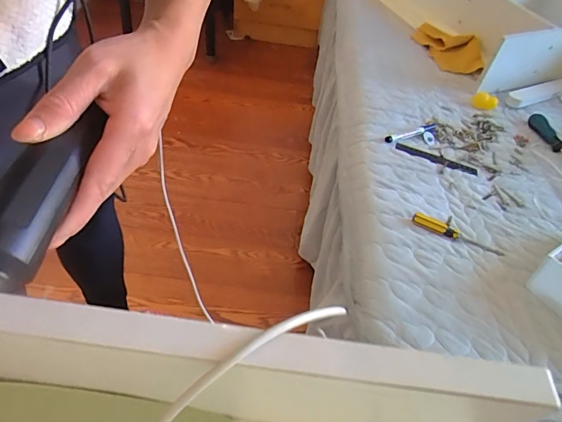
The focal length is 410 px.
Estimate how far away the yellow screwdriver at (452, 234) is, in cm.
61.1
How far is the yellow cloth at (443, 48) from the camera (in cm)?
109.8
